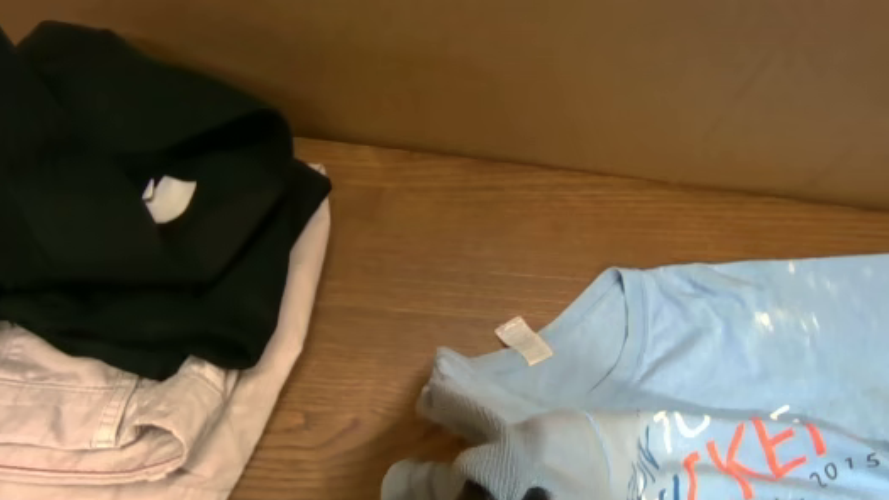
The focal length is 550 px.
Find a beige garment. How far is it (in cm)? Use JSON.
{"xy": [95, 441], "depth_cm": 30.8}
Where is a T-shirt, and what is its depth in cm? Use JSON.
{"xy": [747, 422], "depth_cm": 44.2}
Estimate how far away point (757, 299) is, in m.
0.50
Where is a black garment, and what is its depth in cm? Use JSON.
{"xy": [92, 119], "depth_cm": 30.2}
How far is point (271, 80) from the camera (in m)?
0.45
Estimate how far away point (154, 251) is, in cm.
29.5
